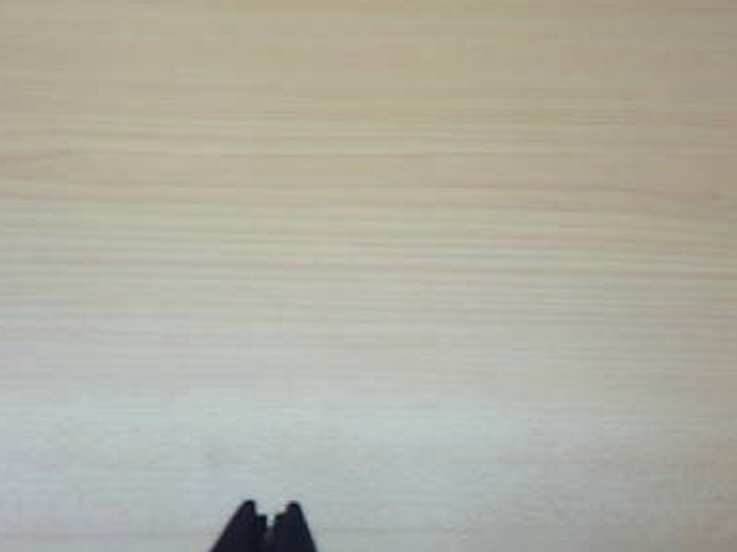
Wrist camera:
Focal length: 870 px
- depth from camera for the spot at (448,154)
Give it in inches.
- 13.3in
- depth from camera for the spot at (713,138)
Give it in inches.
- 13.8in
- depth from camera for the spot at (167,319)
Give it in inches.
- 10.7in
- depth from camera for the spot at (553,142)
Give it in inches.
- 13.6in
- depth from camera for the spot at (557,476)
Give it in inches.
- 9.3in
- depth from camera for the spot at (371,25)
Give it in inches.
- 16.2in
